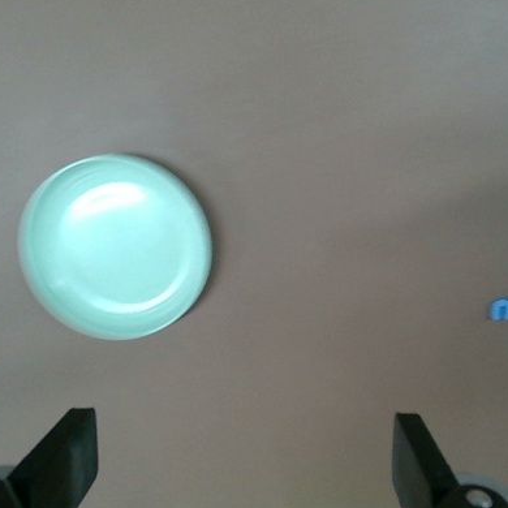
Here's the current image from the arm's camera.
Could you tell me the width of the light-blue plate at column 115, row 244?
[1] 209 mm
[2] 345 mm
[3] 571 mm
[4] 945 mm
1
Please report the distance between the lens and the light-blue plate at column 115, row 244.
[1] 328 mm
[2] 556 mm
2
